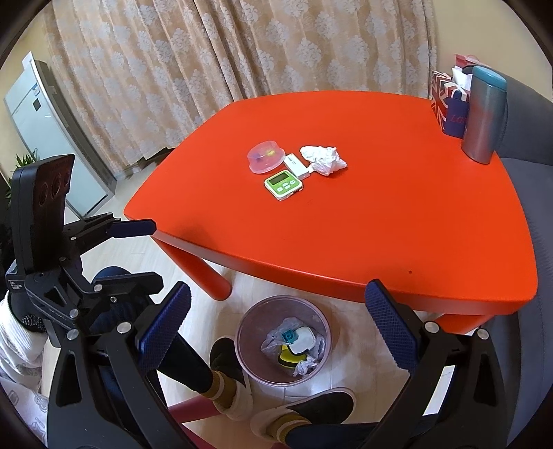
**Compute the depth of the spot at pixel x=211, y=182 in camera coordinates. (Unit: mm) Roughly is fine. Just the number.**
341

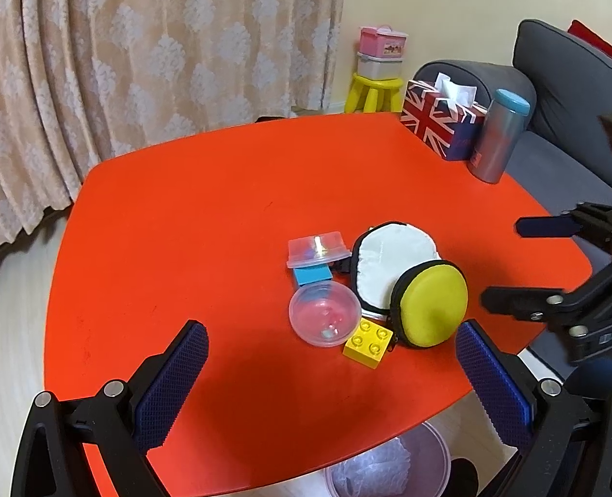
**Compute the depth of the spot at pixel x=506, y=449 in camera coordinates. (Unit: mm) Roughly is fine. Just the number.**
504

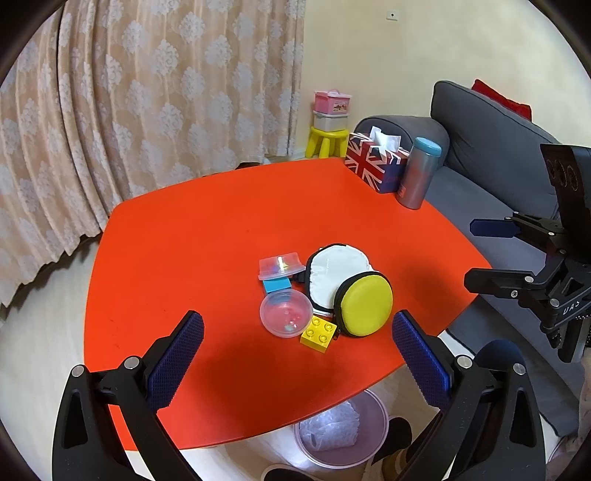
**Compute the depth of the spot at pixel x=405, y=101 in camera coordinates. (Unit: mm) Roughly is fine. Just the number.**
1140

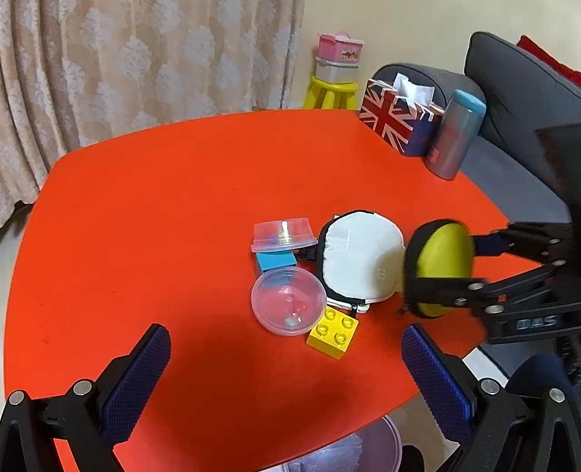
**Compute the depth of the spot at pixel x=223, y=59 in camera coordinates. (Unit: mm) Roughly is fine. Just the number.**
1031

